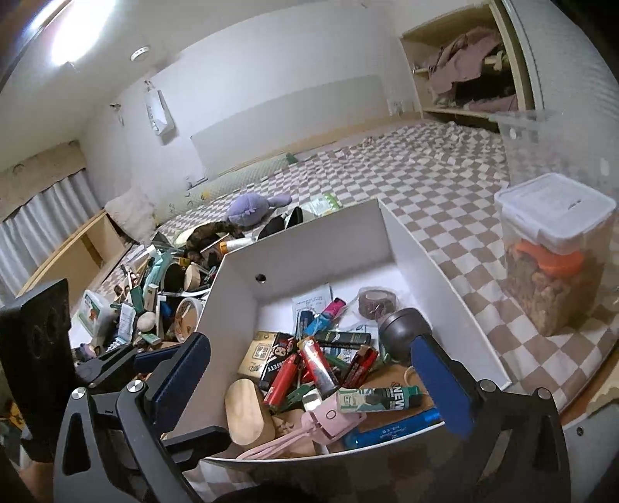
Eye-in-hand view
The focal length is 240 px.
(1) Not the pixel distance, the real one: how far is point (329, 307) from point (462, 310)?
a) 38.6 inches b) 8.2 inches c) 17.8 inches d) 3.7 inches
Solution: b)
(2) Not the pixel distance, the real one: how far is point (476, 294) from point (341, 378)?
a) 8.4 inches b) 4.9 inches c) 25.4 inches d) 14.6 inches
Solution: a)
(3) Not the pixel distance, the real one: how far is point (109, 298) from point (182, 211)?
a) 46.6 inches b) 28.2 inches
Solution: b)
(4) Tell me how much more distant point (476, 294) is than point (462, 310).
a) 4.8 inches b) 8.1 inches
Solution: a)
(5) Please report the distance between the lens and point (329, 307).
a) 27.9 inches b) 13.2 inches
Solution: b)
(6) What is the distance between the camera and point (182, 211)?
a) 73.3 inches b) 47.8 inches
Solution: b)
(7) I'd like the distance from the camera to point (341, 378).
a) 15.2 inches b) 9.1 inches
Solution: b)
